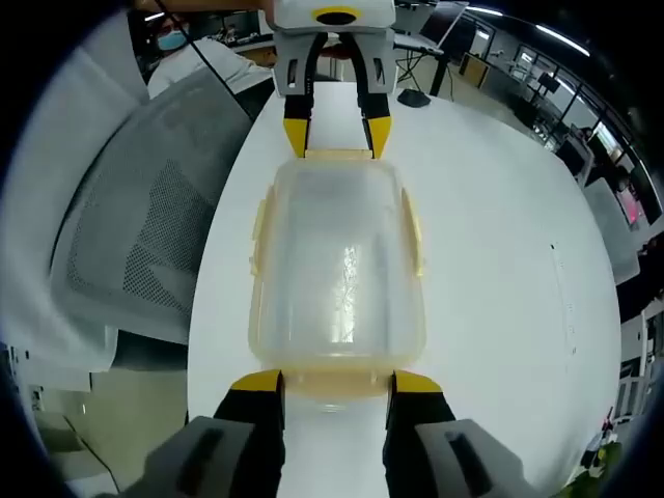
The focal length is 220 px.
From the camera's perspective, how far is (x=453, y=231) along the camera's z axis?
0.853 feet

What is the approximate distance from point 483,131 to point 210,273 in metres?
0.665

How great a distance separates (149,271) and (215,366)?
0.430 feet

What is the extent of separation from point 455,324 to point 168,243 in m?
0.357

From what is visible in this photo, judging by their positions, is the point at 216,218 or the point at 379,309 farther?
the point at 216,218

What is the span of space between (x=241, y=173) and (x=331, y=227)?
0.622 feet

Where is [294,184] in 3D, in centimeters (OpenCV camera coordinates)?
(-4.3, -8.6, 22.1)

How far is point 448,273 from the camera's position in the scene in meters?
0.237

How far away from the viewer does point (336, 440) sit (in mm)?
166

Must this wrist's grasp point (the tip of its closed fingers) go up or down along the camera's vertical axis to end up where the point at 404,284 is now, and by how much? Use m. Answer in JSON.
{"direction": "up", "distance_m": 0.037}

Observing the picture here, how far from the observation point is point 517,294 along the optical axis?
22.8cm

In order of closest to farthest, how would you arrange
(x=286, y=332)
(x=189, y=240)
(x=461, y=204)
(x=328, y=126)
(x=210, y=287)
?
1. (x=286, y=332)
2. (x=210, y=287)
3. (x=189, y=240)
4. (x=461, y=204)
5. (x=328, y=126)

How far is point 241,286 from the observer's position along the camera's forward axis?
0.737 ft

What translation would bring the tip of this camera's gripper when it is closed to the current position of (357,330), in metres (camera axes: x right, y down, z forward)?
(0.007, -0.002, 0.044)

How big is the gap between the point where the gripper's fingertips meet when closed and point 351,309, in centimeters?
5.5

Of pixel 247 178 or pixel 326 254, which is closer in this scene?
pixel 326 254

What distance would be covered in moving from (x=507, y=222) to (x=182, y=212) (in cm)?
49.3

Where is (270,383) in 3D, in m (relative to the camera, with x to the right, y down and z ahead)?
(-0.030, 0.055, 0.088)

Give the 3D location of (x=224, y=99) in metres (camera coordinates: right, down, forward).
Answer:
(-0.199, -0.300, 0.274)

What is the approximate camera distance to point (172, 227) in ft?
0.727

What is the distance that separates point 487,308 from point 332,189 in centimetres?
23.4

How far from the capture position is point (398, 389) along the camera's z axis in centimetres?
8.4

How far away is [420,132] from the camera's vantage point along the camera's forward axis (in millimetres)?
348

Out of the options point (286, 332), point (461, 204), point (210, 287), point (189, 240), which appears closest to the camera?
point (286, 332)

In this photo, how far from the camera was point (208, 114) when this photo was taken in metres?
0.249

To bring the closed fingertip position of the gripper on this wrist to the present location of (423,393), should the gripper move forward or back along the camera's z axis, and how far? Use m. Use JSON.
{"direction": "back", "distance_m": 0.051}

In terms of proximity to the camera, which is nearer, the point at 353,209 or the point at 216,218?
the point at 353,209
